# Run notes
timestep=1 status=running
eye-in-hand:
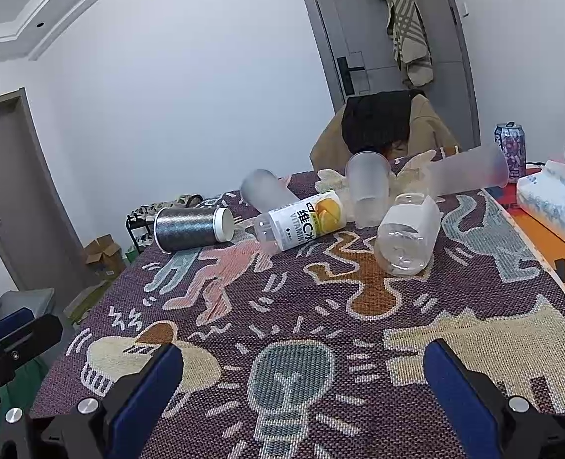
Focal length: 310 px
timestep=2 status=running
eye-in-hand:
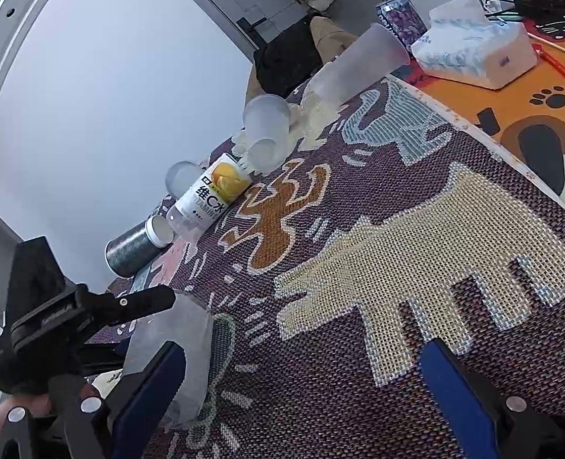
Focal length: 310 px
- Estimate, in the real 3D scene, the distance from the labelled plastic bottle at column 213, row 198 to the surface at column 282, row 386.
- ~29.7 cm
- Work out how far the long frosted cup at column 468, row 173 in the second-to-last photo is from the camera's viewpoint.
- ~45.5 cm
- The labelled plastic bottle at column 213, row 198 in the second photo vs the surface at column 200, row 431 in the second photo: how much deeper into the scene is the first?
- ~23.0 cm
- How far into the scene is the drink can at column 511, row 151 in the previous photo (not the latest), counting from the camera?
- ~43.0 cm
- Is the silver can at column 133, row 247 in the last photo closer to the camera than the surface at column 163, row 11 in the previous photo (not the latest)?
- yes
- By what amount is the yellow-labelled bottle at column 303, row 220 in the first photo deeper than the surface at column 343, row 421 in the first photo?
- ~24.1 cm
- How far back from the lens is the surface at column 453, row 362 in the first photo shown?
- ~8.2 cm
